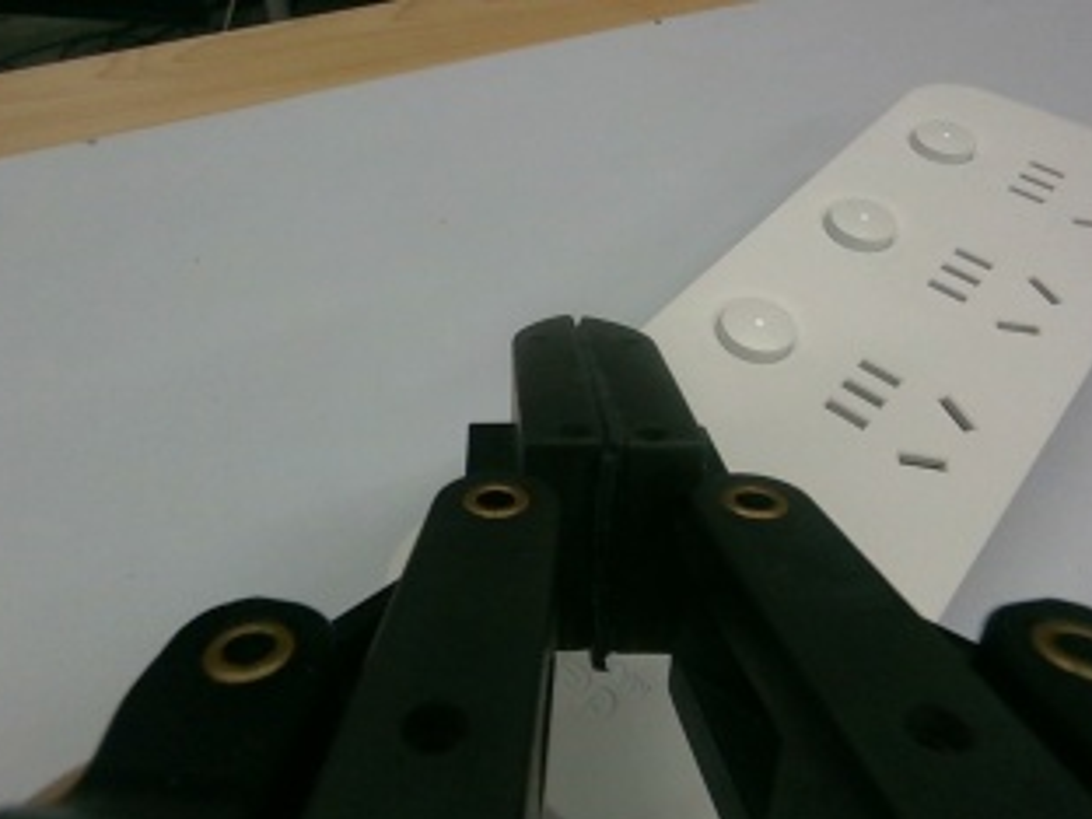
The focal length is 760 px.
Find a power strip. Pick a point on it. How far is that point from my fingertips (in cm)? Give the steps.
Where the fingertips would meet: pixel (590, 463), depth ≈ 11.2 cm
Power strip: pixel (901, 351), depth ≈ 14.1 cm
Ahead = object depth − fingertip depth = 14.1 − 11.2 = 2.9 cm
Right of the fingertips ≈ 6.1 cm
Down from the fingertips ≈ -1.9 cm
Straight-line distance = √(ahead² + right² + down²) = √(2.9² + 6.1² + (-1.9)²) = 7.0 cm
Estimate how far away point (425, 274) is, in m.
0.199
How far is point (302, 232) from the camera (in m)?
0.210
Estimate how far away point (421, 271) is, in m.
0.200
